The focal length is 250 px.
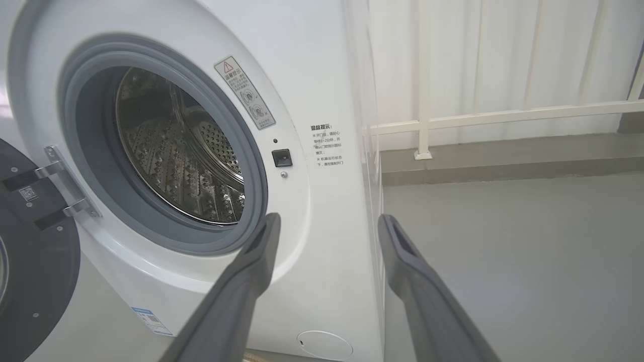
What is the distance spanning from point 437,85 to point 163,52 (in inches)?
36.96

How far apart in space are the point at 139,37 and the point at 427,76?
35.25 inches

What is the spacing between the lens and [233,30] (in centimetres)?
22.1

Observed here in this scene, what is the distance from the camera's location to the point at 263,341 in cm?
50.2

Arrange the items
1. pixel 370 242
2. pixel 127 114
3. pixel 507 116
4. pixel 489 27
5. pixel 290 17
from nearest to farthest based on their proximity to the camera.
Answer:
pixel 290 17, pixel 370 242, pixel 127 114, pixel 489 27, pixel 507 116

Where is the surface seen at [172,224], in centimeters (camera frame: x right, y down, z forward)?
(-28.9, 8.0, 46.2)

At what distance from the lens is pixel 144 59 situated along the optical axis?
26.5cm

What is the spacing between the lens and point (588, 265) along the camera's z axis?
22.55 inches

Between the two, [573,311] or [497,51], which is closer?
[573,311]

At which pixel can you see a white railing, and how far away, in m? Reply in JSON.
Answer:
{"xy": [422, 121], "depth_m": 0.985}

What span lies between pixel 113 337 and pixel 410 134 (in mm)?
1237

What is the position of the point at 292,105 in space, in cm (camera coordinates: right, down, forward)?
(-3.2, -7.7, 24.5)

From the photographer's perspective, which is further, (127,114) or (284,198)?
(127,114)

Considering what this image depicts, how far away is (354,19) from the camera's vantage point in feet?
0.729

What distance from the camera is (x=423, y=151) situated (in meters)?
1.079

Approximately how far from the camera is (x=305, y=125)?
253 mm

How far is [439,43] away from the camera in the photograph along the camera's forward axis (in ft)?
2.813

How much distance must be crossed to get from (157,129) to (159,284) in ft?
1.156
